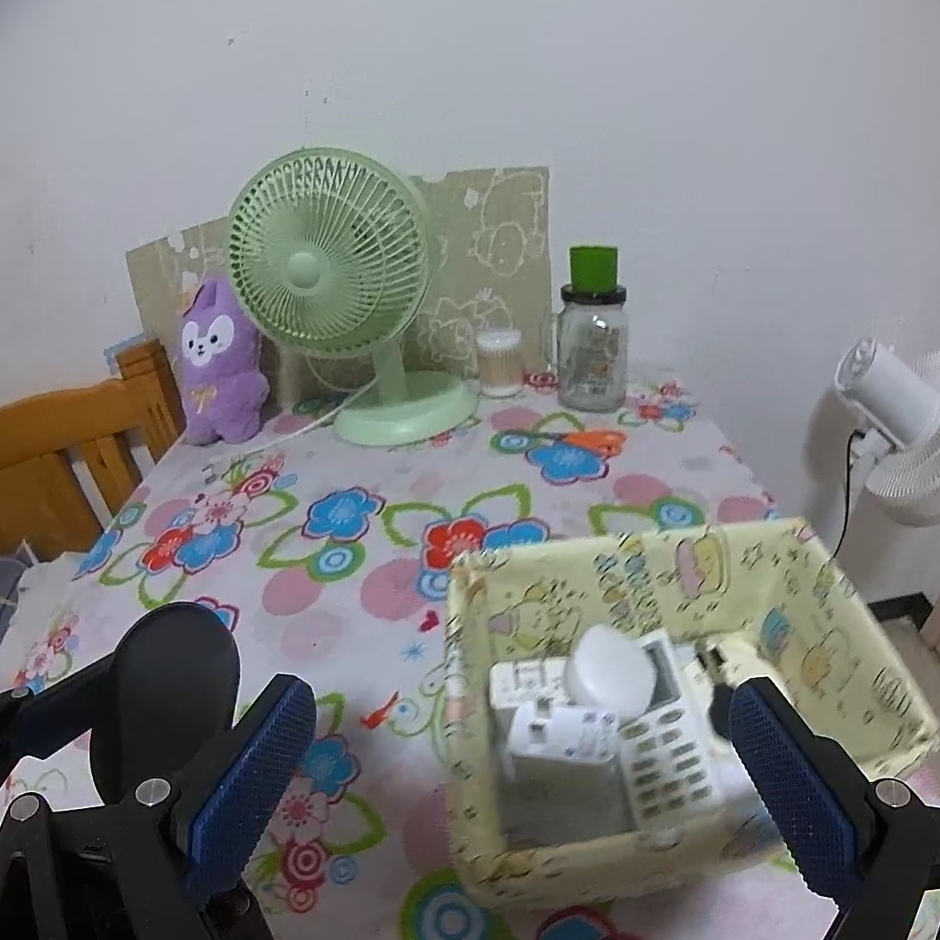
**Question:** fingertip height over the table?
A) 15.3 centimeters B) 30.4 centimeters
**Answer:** A

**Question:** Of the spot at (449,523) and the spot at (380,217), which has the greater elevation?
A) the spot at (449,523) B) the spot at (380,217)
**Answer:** B

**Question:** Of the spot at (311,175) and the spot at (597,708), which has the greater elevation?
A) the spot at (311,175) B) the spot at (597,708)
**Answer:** A

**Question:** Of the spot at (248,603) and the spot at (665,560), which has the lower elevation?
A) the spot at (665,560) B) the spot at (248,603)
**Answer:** B

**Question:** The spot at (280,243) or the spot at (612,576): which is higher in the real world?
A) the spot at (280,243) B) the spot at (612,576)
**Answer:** A

